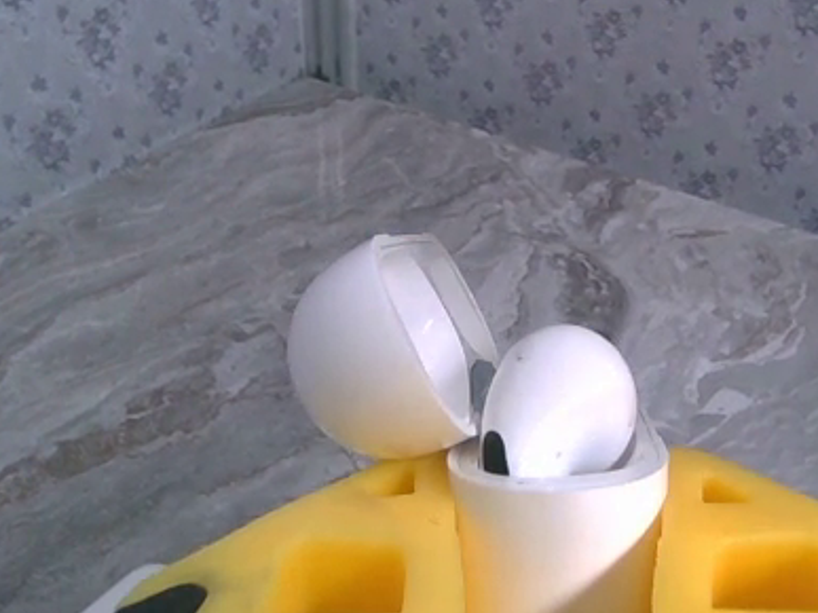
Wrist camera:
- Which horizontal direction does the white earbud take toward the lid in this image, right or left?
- Left.
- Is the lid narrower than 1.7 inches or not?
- Yes.
